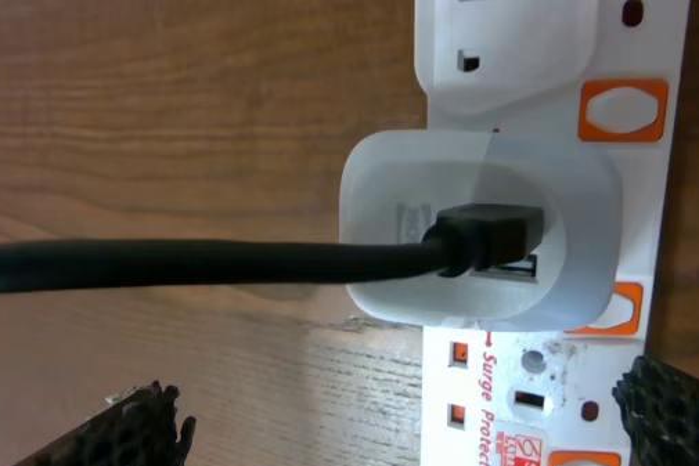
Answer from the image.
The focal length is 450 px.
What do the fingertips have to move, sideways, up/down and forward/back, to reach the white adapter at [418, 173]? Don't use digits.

One centimetre to the right, then four centimetres up, then three centimetres forward.

